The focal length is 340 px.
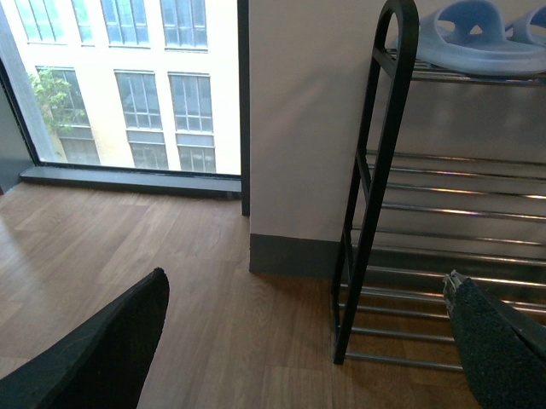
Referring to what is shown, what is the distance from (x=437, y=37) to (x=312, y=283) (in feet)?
1.878

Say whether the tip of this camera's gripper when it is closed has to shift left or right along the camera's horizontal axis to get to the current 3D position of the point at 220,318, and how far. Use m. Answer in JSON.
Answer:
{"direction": "left", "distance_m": 0.120}

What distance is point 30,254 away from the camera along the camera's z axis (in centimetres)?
88.6

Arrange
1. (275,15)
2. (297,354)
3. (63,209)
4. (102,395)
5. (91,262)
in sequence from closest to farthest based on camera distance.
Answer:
(102,395) → (275,15) → (297,354) → (91,262) → (63,209)

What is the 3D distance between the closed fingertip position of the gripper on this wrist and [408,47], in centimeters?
32.0

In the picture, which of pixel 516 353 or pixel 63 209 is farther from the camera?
pixel 63 209

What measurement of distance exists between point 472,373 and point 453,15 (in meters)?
0.438

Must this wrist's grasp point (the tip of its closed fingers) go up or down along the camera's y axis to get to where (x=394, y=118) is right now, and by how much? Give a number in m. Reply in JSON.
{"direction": "up", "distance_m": 0.121}

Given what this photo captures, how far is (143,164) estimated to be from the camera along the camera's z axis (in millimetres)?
1286

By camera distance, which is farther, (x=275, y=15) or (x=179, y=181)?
(x=179, y=181)

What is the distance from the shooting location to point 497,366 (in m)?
0.077

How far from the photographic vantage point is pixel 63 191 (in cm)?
116.9

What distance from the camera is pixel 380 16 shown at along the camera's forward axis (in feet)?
1.485

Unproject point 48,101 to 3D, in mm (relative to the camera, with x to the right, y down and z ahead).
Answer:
(-798, -382, 1199)

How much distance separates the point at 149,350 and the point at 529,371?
87 mm

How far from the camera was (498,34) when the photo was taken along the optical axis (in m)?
0.382

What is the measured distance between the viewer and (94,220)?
1.020 meters

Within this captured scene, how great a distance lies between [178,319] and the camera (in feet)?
2.363

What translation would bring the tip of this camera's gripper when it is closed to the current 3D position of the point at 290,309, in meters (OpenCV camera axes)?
(0.030, 0.198, 0.642)

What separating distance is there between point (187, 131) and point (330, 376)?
91.4 centimetres

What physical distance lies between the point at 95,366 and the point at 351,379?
64.4 cm

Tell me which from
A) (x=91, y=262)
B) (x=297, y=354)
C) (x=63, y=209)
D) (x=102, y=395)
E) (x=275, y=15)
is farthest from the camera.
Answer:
(x=63, y=209)

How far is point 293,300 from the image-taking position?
2.514 ft

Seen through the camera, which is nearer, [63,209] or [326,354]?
[326,354]

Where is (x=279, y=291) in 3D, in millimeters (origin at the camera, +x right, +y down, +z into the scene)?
(16, 191, 788)

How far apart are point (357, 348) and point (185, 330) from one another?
1.148ft

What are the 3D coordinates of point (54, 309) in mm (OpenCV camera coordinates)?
(-479, 221, 740)
